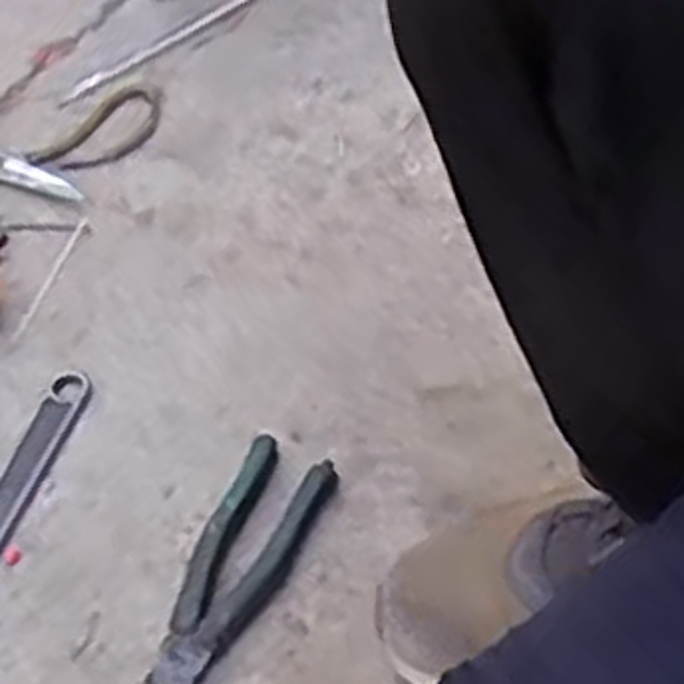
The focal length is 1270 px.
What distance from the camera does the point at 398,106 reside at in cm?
92.7

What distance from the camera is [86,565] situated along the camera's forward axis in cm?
71.2

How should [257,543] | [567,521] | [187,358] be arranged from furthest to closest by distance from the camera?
[187,358]
[257,543]
[567,521]

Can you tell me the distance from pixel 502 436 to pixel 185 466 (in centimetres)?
18.4

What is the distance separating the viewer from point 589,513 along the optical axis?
627mm

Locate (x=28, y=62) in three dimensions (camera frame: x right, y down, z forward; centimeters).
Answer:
(-24.4, -21.8, 98.5)

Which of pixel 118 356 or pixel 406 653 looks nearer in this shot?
pixel 406 653

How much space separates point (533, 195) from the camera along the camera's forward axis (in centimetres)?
35.1

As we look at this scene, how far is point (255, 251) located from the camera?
851mm

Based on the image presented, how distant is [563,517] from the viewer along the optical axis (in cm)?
63.7

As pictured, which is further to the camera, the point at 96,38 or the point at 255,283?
the point at 96,38

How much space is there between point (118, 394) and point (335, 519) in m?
0.162

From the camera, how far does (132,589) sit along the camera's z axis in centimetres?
70.6

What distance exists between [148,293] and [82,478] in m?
0.146

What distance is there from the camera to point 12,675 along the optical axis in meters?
0.676

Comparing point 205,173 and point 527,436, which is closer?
point 527,436

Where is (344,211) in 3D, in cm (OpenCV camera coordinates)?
(0.2, -9.0, 87.5)

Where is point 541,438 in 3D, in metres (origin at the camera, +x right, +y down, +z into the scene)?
(0.114, 0.054, 0.728)

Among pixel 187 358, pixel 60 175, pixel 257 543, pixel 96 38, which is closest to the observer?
pixel 257 543

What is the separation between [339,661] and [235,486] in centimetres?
11.4

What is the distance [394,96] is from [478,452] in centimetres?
32.0

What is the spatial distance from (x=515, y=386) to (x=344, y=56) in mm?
342

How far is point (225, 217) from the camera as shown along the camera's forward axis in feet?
2.872
